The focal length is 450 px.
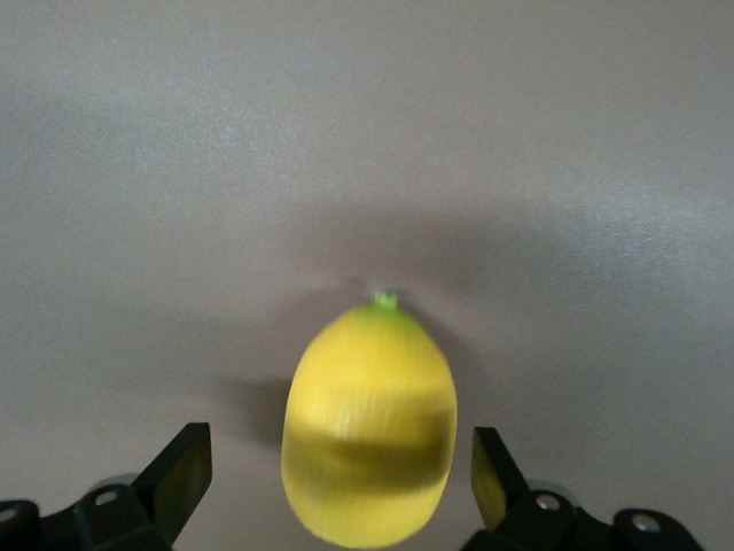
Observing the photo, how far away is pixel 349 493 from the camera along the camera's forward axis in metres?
0.139

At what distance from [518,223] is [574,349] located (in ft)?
0.201

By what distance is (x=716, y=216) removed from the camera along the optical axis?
0.181 meters

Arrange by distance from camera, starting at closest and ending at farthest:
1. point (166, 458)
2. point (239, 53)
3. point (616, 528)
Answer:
point (616, 528) < point (166, 458) < point (239, 53)

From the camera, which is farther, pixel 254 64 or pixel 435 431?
pixel 254 64

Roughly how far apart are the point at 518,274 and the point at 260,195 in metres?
0.112

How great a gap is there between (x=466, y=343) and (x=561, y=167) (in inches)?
3.25

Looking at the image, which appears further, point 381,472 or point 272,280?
point 272,280

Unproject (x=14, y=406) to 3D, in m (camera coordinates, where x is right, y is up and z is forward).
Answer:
(-0.163, -0.058, 0.201)

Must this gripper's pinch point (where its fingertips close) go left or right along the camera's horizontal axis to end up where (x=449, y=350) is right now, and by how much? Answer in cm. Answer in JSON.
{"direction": "right", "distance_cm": 4.4}

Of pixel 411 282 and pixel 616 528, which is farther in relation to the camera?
pixel 411 282

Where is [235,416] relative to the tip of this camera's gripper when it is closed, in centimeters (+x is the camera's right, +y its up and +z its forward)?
(-5.1, 0.1, 3.7)

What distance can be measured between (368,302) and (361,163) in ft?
0.189

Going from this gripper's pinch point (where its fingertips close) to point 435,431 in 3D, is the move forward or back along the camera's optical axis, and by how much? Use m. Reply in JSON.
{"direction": "back", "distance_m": 0.018}

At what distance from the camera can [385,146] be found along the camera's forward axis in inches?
6.99

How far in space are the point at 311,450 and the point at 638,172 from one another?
0.540 feet

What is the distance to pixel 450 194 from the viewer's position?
0.181 m

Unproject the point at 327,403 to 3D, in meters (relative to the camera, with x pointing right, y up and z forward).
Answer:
(-0.014, -0.039, 0.141)

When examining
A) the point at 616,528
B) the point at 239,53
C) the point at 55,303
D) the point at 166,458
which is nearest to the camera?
the point at 616,528

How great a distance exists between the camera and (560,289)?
7.40 inches

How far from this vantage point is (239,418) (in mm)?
201

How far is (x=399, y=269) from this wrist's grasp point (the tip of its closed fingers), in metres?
0.074

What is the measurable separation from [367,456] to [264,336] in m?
0.078

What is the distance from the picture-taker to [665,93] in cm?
17.2

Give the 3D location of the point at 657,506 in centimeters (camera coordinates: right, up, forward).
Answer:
(13.5, -10.7, 20.8)

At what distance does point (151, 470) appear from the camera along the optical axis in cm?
12.2

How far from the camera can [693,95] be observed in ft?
0.566
